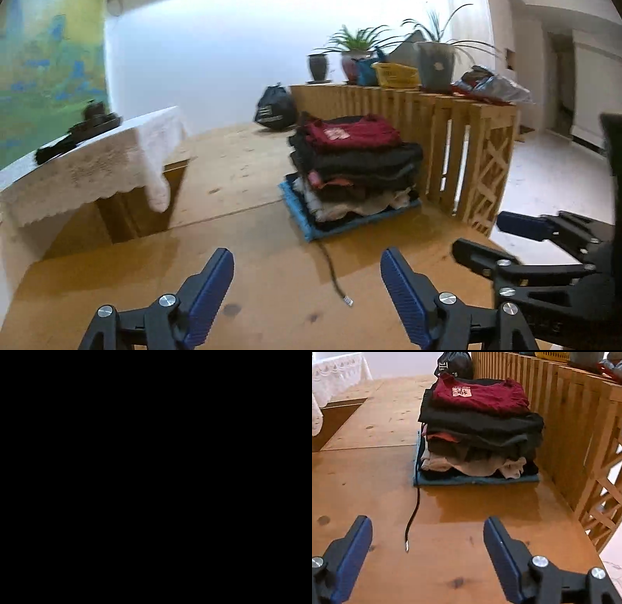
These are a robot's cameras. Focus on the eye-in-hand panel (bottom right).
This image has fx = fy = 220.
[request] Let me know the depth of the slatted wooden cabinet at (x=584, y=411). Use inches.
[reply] Approximately 14.2 inches.
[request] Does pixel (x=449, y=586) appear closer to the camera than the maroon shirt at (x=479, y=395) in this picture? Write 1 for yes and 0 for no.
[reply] 1
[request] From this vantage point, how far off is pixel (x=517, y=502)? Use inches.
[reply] Close to 17.3 inches.
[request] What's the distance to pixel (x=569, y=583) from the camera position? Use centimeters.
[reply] Around 7.8 centimeters.
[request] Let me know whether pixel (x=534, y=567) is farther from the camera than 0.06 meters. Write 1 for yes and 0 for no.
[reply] 1
